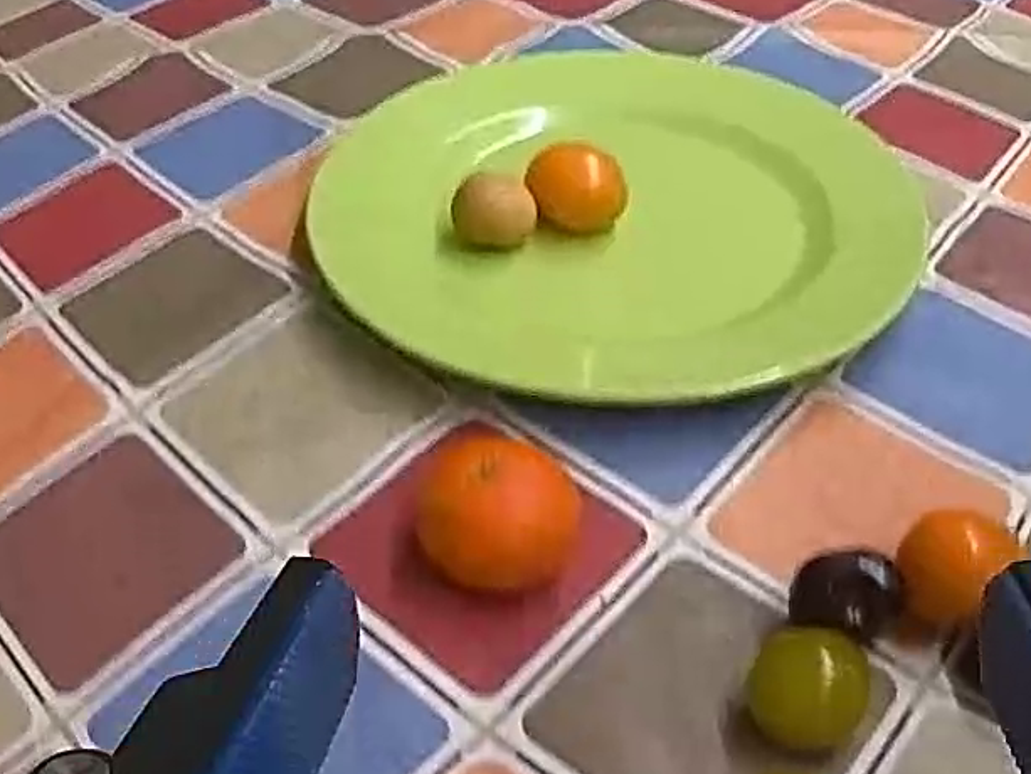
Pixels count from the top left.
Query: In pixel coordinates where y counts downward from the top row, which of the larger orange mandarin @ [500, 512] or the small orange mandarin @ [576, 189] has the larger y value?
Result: The larger orange mandarin.
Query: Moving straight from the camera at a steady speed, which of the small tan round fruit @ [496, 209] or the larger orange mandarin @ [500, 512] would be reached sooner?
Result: The larger orange mandarin.
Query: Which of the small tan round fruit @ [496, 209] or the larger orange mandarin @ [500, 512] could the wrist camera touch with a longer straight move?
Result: The small tan round fruit.
